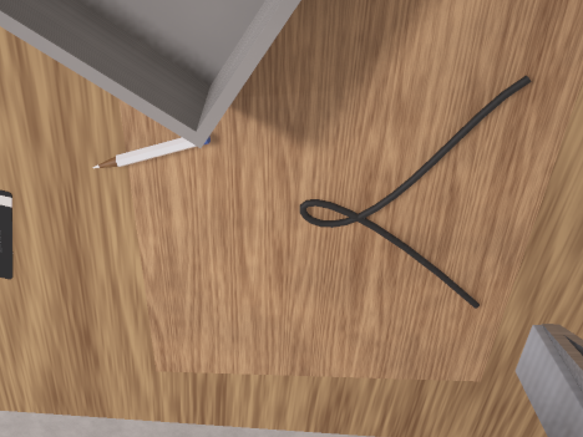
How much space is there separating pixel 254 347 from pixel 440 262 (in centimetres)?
17.8

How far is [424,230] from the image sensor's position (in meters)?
0.44

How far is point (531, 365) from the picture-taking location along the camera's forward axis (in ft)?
0.34

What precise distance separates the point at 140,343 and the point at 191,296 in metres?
0.07

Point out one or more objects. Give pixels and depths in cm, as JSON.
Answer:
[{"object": "pencil", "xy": [148, 152], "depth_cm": 39.0}]

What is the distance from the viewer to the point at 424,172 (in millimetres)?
405

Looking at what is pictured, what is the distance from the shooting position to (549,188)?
0.42m

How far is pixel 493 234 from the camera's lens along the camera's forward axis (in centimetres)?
44.0

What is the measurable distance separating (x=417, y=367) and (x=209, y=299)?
0.659 feet

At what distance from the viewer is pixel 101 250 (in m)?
0.45

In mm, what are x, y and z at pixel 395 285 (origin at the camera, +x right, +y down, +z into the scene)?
(85, 55, 466)

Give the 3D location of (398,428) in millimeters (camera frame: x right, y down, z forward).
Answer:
(106, 211, 565)

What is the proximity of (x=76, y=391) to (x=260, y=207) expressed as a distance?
0.910ft

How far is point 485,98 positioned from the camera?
0.38 meters

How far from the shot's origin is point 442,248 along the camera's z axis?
446 mm
